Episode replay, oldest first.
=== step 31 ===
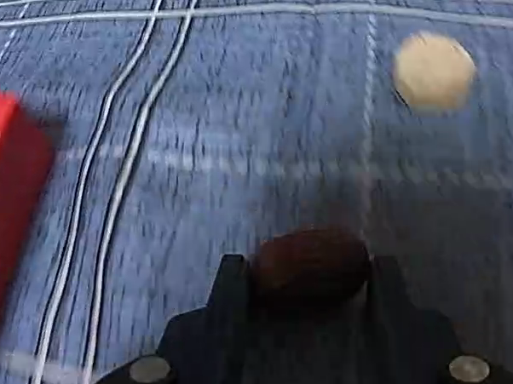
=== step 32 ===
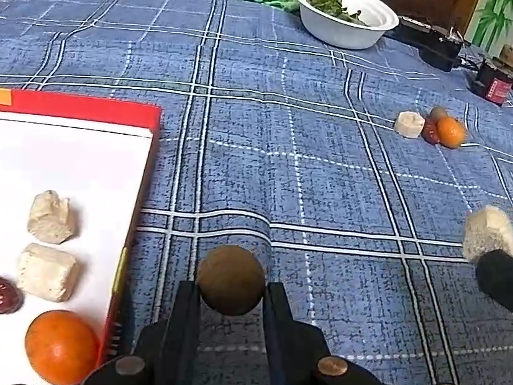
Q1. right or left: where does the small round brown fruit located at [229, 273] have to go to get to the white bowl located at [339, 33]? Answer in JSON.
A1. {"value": "right"}

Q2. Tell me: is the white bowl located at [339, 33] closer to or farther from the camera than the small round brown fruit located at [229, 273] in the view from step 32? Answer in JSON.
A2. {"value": "farther"}

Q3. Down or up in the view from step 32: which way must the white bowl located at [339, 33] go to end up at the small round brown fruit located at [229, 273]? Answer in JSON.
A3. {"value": "down"}

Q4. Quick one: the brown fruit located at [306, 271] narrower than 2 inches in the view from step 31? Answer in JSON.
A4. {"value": true}

